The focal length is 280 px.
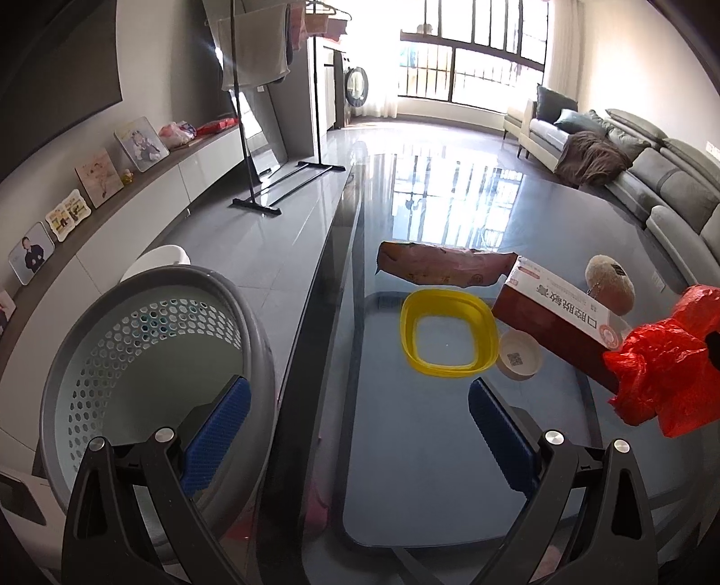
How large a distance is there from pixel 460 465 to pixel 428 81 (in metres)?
3.739

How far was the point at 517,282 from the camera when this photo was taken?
0.631 ft

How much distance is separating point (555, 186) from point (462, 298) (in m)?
0.504

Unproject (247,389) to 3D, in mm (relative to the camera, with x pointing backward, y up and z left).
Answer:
(-110, -39, 50)

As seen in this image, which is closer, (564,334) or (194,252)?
(564,334)

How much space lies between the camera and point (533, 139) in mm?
1631

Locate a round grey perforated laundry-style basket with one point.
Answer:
(90,342)

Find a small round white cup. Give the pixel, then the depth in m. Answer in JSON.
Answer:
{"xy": [520, 358], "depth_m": 0.184}

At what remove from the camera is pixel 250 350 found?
0.164 metres

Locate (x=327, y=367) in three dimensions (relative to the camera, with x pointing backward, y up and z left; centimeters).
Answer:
(-19.1, -4.7, 2.3)

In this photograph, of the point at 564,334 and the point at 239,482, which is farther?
the point at 564,334

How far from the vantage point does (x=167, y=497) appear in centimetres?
4.1

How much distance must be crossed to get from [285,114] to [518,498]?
200.4 centimetres

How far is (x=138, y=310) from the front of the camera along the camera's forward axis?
234 mm

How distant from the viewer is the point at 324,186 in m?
1.382

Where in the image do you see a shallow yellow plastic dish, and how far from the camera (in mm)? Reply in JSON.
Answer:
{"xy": [448, 335], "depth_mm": 201}

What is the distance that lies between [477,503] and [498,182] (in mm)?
492

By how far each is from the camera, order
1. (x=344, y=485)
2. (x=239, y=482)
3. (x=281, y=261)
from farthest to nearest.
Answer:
(x=281, y=261), (x=344, y=485), (x=239, y=482)

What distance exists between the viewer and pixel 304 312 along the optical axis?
224mm

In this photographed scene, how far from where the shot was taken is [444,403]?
0.557 feet

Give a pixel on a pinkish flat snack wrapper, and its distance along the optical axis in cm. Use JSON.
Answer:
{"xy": [443, 270], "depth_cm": 22.3}
